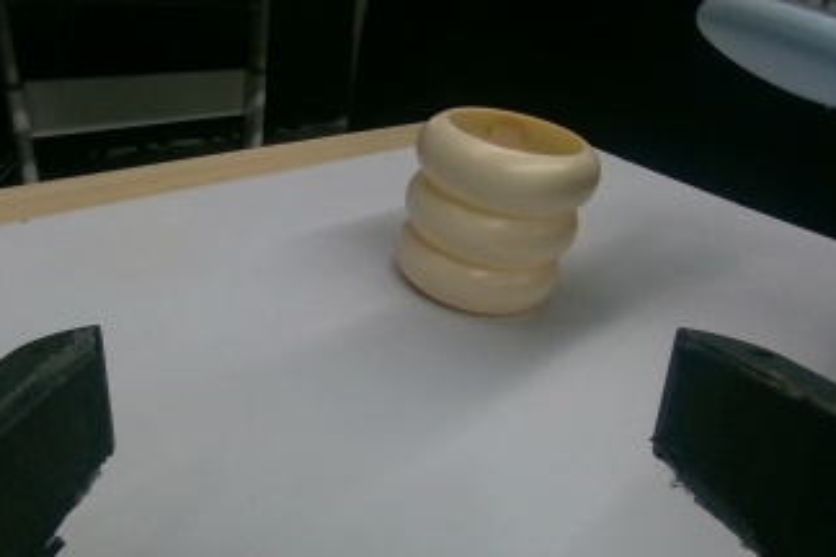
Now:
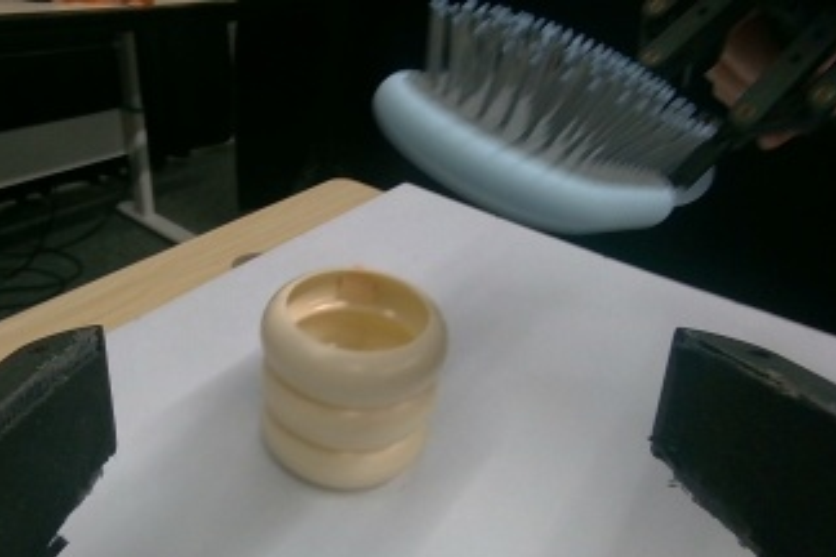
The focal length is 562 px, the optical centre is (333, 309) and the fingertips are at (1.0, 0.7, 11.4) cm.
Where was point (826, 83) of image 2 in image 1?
out of view
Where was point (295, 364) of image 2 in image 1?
[453, 164]
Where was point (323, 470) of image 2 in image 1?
[450, 285]
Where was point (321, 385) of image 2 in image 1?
[473, 185]
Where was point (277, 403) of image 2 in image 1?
[420, 215]
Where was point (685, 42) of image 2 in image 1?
out of view
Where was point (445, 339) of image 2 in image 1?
[594, 169]
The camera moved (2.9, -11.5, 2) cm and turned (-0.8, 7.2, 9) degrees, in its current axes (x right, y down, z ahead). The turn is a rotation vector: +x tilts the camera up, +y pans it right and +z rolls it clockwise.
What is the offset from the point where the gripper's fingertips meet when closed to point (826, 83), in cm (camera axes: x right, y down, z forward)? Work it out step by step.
In image 1: out of view, so can't triangulate
Depth ≈ 19.1 cm
Right of the camera ≈ 16.9 cm
Down from the camera ≈ -7.8 cm
Offset = (right, down, depth) − fingertips = (16.9, -7.8, 19.1) − (1.0, 0.7, 11.4) = (15.9, -8.5, 7.7) cm
Between the fingers? no
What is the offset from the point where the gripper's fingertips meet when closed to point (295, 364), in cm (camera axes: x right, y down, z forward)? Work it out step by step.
In image 1: (453, 164)
Lens distortion: small
With the camera's turn undone = (453, 164) rotated by (0.8, -7.2, -9) degrees = (357, 147)
Disparity in y = 147 − 364 = -217 px
Pixels from centre = 147 − 309 = -162 px
Depth = (focal length × move down − pixels from centre × move ahead) / disparity = (562 × (-11.5) − (-162) × 2) / (-217) = (-6463 − (-324)) / (-217) = -6139 / (-217) = 28.3 cm
Right of the camera = (x − centre x) × depth / focal length = (295 − 333) × 28.3 / 562 = -1.9 cm
Down from the camera = (y − centre y) × depth / focal length = (364 − 309) × 28.3 / 562 = 2.8 cm
Offset = (right, down, depth) − fingertips = (-1.9, 2.8, 28.3) − (1.0, 0.7, 11.4) = (-2.9, 2.1, 16.9) cm
Between the fingers? no
